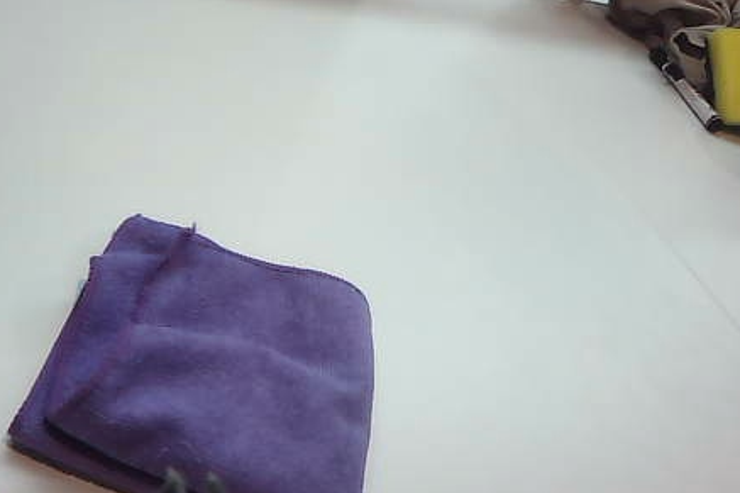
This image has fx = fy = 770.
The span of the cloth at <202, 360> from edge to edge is 5.9 inches.
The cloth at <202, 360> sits 13.4 inches from the camera.
